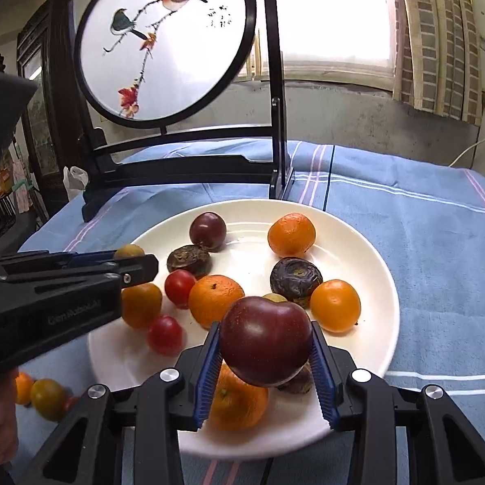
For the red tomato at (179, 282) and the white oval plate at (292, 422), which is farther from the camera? The red tomato, I'd say.
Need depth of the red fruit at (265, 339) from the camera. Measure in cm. Looks like 9.5 cm.
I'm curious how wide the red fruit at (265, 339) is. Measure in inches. roughly 1.6 in
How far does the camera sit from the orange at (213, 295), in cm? The camera is 17.9 cm from the orange at (213, 295).
